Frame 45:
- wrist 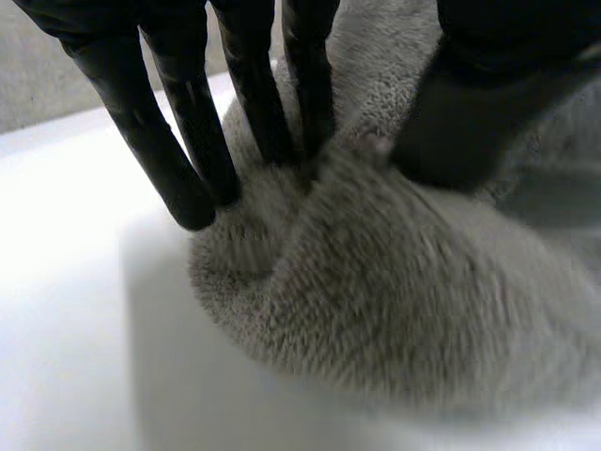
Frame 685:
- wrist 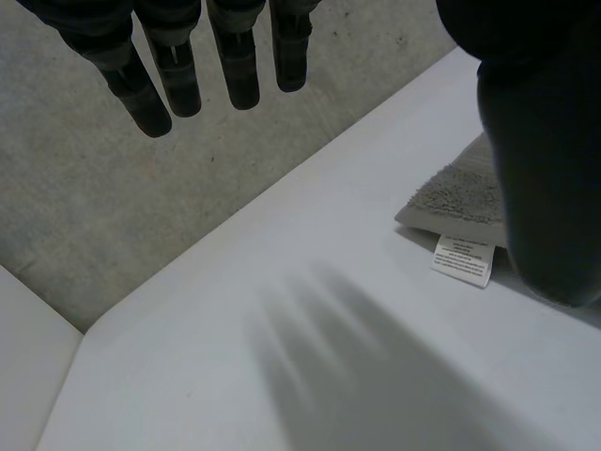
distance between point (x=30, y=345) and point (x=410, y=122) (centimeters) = 61.7
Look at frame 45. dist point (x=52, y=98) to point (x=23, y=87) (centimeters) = 3.3
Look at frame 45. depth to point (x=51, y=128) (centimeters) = 46.4
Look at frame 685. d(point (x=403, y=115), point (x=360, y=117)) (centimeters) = 12.9
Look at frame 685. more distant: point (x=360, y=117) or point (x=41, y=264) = point (x=360, y=117)
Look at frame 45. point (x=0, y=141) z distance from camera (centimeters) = 44.5
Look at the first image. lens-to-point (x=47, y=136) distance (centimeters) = 44.0
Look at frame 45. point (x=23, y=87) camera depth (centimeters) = 48.6
